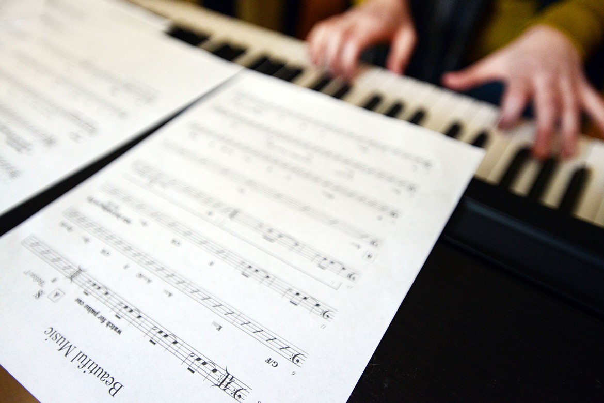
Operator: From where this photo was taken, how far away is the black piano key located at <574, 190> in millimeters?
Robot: The black piano key located at <574, 190> lies at roughly 558mm from the camera.
